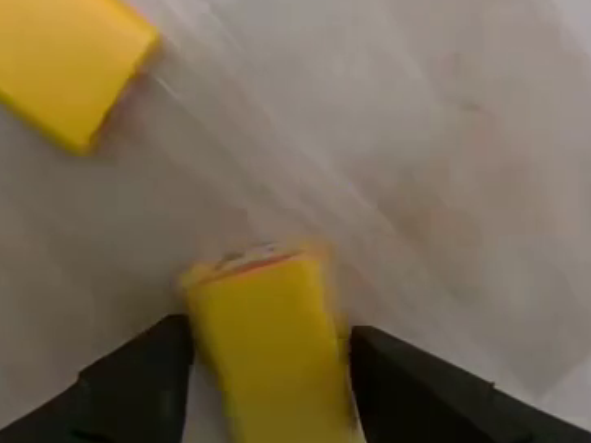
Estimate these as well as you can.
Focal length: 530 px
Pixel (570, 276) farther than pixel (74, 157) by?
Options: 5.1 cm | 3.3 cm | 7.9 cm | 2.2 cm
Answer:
2.2 cm
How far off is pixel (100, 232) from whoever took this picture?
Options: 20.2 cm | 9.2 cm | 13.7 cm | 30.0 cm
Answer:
9.2 cm
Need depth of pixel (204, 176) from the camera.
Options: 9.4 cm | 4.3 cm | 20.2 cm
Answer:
9.4 cm
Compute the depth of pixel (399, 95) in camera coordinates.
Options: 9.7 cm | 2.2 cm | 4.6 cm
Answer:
9.7 cm
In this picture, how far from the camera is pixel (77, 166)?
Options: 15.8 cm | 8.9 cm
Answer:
8.9 cm
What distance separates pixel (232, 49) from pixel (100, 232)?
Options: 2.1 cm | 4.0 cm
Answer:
4.0 cm
